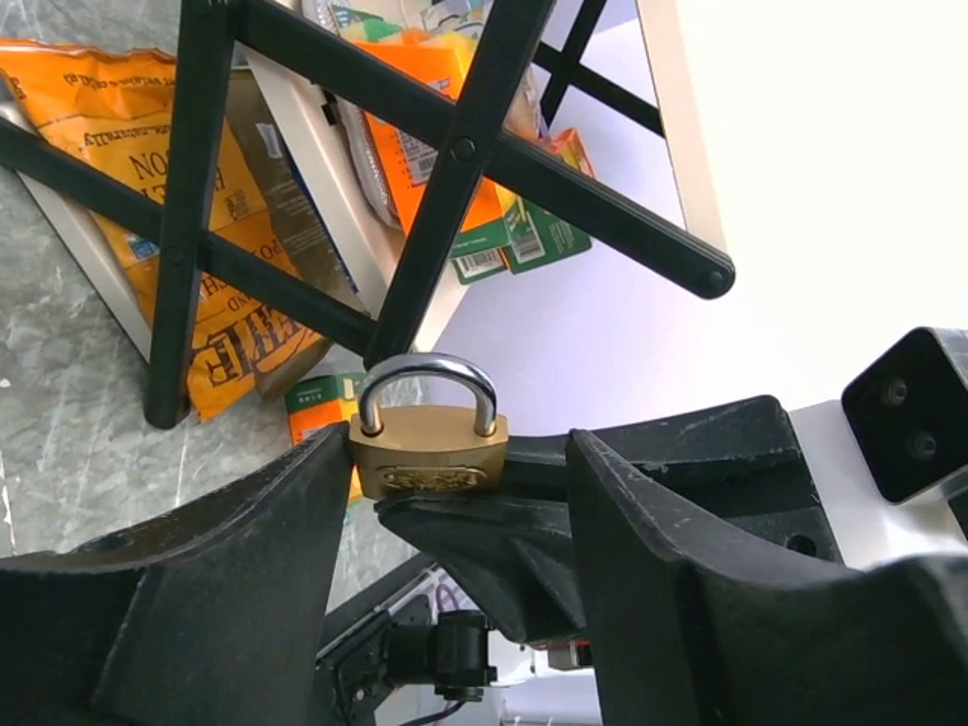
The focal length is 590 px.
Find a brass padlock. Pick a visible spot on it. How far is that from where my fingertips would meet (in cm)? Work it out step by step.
Where the fingertips would meet: at (458, 437), depth: about 14.9 cm
Brass padlock: at (409, 446), depth: about 13.5 cm
Forward = object depth - fingertip depth = 13.5 - 14.9 = -1.4 cm
Right of the fingertips: about -1.1 cm
Down from the fingertips: about 0.1 cm
Straight-line distance = sqrt(forward^2 + right^2 + down^2) = sqrt((-1.4)^2 + (-1.1)^2 + 0.1^2) = 1.8 cm
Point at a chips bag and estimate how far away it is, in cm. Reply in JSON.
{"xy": [99, 105], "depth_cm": 40.9}
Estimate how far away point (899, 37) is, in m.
0.714
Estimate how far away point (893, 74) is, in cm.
71.8
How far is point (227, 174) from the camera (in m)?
0.501
